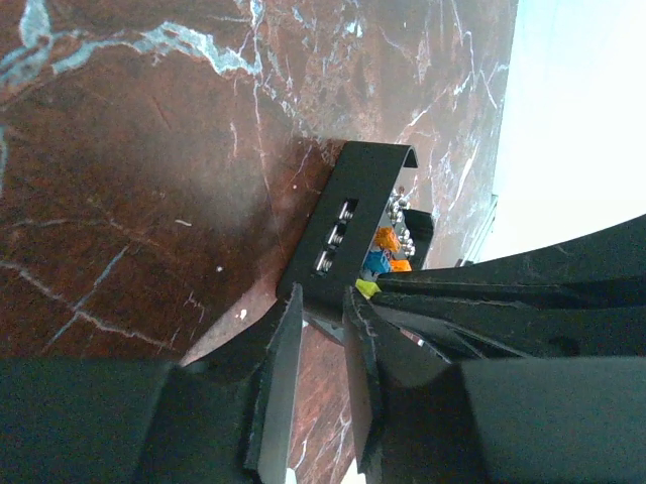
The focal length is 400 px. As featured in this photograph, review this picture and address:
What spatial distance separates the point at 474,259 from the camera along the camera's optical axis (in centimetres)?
62.8

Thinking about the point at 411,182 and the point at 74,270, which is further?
the point at 411,182

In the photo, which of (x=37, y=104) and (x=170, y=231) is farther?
(x=170, y=231)

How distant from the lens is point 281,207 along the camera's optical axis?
15.7 cm

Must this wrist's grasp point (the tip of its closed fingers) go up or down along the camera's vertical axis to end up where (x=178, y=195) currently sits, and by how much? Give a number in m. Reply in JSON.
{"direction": "up", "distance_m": 0.032}

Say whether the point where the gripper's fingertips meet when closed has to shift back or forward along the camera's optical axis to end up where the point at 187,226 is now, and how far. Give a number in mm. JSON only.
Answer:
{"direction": "back", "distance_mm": 32}

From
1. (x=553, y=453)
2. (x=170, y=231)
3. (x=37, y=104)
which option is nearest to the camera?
(x=553, y=453)

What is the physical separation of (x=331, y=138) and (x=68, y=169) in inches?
4.51

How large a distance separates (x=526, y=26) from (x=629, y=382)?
64.8 cm

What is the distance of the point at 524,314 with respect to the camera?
12.3 centimetres

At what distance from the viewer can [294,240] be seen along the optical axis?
0.170 m

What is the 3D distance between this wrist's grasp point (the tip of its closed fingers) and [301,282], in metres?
0.012

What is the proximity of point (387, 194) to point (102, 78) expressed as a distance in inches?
4.33

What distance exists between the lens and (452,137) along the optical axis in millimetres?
358

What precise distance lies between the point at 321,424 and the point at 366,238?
135mm

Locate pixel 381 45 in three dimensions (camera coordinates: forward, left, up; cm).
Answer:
(20.2, -2.9, 10.1)

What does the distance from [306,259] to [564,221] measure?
2.152 feet

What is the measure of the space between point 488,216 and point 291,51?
1.929ft

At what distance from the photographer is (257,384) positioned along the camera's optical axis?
0.241ft

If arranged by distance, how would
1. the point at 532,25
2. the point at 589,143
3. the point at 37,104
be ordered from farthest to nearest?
the point at 589,143 > the point at 532,25 > the point at 37,104

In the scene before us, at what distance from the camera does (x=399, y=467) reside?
6.9 cm

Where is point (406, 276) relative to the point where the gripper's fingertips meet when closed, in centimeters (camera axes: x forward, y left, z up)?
(1.2, -4.0, 0.4)

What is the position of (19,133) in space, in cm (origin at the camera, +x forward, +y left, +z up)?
(7.7, 6.0, 2.2)

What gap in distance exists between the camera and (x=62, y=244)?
3.47 inches

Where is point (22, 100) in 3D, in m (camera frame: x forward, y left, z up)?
(0.076, 0.059, 0.028)

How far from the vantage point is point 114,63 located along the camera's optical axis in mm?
90
